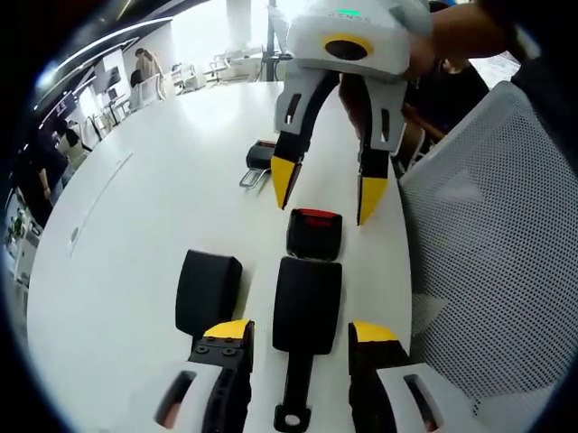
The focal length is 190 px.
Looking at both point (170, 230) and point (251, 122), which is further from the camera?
point (251, 122)

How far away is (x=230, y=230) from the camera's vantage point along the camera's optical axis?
0.188m

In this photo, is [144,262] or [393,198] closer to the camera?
[144,262]

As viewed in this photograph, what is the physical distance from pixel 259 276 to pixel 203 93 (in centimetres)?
67.8

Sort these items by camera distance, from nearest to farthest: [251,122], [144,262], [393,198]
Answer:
1. [144,262]
2. [393,198]
3. [251,122]

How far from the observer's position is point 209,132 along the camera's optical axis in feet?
0.983

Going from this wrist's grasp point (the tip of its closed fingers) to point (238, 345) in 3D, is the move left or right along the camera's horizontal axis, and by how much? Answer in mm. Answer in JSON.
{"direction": "left", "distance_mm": 31}

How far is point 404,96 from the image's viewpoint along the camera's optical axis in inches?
4.05

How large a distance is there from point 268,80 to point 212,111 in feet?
1.724

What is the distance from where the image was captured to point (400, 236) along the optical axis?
0.625 feet

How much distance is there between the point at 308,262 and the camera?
14.1cm

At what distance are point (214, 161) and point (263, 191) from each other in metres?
0.103

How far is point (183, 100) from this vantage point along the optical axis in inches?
18.03

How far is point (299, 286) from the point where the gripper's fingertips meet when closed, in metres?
0.025

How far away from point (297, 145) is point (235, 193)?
4.26 inches

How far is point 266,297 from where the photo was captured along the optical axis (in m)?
0.155

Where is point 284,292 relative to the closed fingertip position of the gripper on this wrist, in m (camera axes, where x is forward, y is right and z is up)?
(0.015, -0.013, 0.014)

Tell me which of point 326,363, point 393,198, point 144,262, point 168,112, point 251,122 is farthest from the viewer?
point 168,112

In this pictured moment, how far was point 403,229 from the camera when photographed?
0.195 m

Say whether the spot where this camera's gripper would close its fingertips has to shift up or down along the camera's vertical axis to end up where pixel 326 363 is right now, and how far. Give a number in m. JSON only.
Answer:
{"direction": "down", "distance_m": 0.050}

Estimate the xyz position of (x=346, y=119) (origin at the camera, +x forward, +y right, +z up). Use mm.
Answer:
(334, 96, 223)

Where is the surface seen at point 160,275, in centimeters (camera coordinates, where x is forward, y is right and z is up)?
(15.7, -14.4, -4.8)

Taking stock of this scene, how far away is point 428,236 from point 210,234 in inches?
9.33

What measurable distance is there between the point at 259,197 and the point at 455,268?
0.224 metres

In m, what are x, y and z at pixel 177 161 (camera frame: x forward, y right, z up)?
(0.252, -0.197, 0.110)

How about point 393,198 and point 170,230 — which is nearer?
point 170,230

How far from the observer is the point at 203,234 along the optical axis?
18.4 cm
